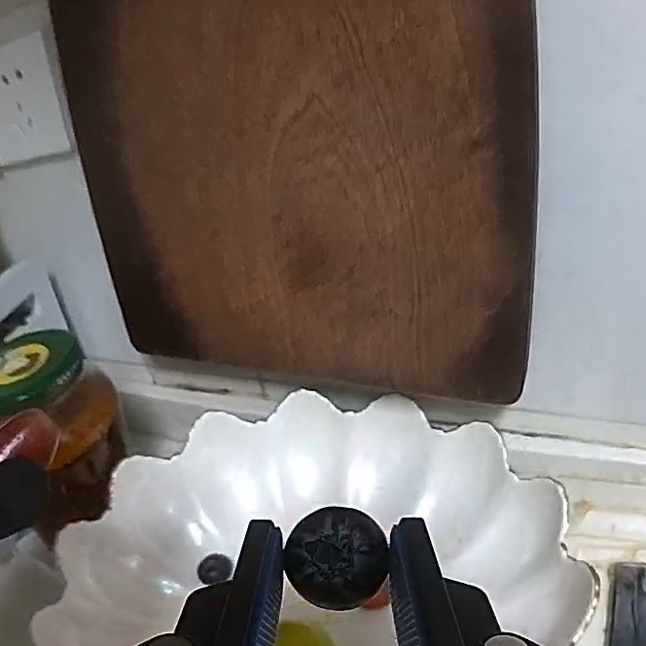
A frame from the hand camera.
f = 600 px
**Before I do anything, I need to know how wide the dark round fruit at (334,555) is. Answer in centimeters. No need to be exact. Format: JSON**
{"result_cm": 2}

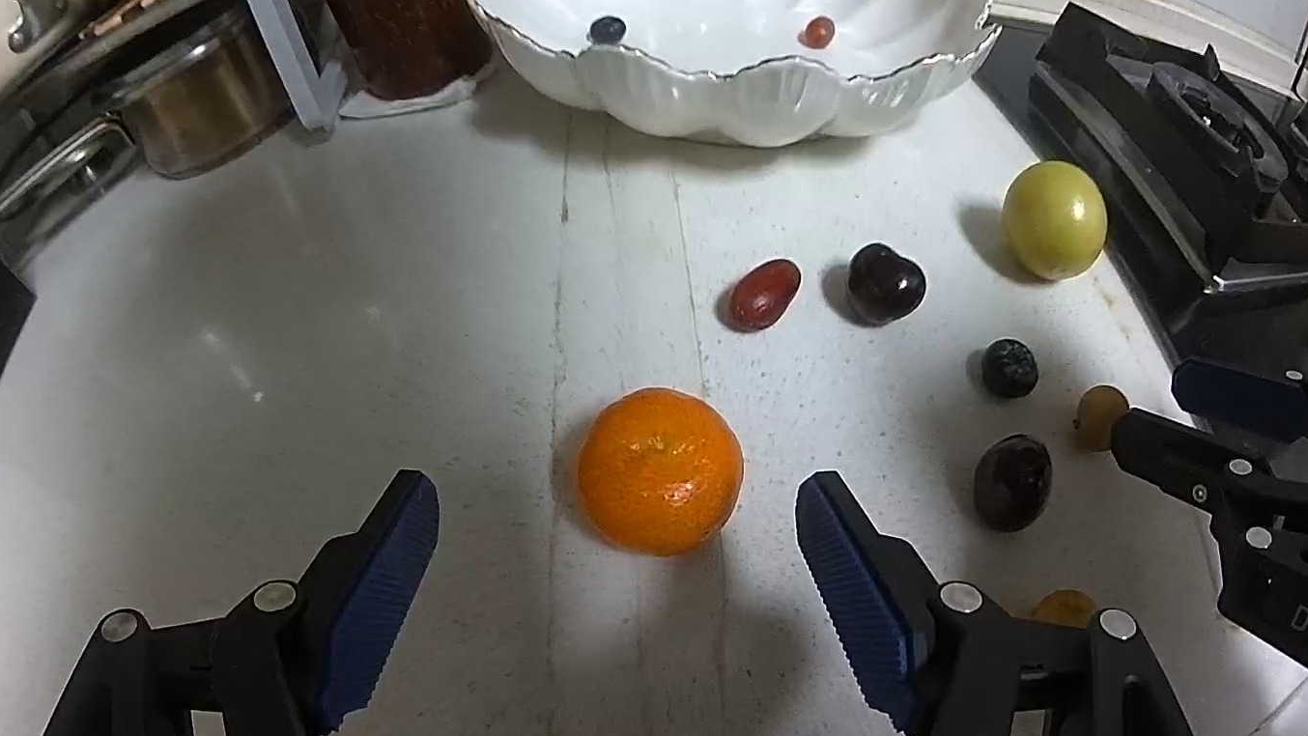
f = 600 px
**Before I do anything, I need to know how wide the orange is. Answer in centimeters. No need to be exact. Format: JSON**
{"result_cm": 4}

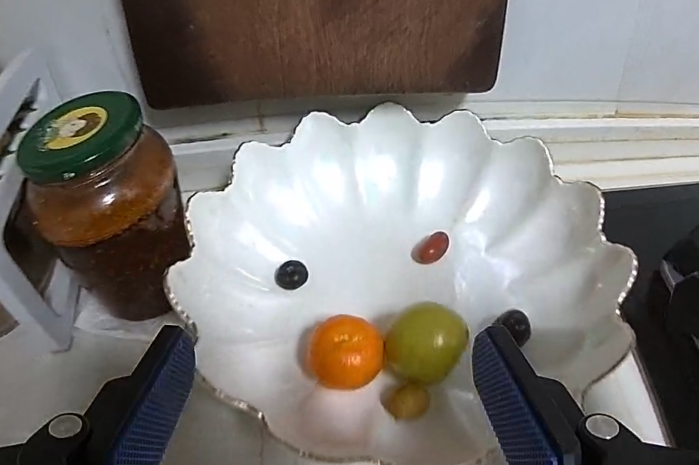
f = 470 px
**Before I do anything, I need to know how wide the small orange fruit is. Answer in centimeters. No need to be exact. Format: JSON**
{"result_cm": 4}

